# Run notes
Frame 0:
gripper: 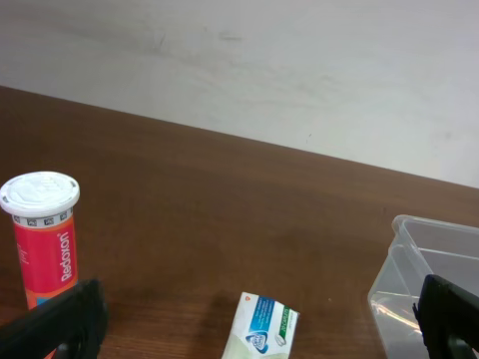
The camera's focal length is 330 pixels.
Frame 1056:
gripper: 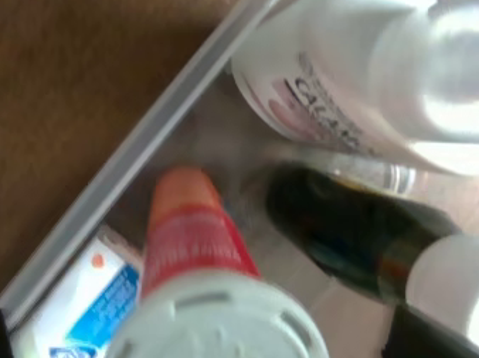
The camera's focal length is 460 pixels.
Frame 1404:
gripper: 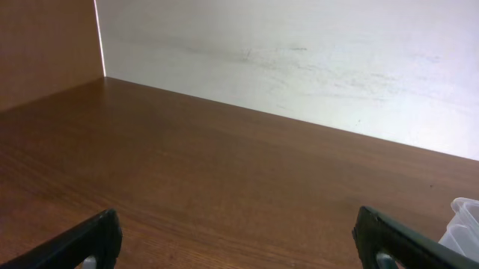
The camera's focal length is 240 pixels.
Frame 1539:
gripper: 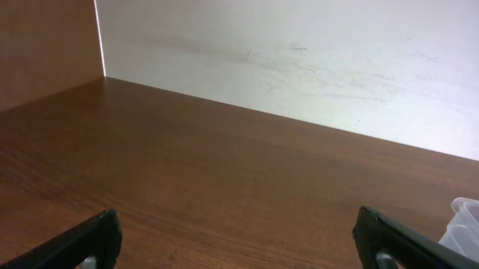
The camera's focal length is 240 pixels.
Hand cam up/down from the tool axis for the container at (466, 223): Down.
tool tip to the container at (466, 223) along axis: 0.102 metres.
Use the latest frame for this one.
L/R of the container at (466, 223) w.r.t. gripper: Right.
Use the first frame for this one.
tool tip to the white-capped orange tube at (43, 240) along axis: 0.062 metres.
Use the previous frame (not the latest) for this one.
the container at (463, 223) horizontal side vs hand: Right.
